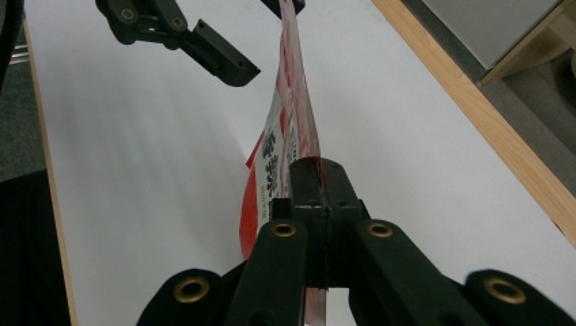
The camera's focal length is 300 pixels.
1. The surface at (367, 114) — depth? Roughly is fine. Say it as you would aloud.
thirty-nine centimetres
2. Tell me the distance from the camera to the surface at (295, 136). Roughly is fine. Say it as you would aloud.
fourteen centimetres
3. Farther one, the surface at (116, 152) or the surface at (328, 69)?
the surface at (328, 69)
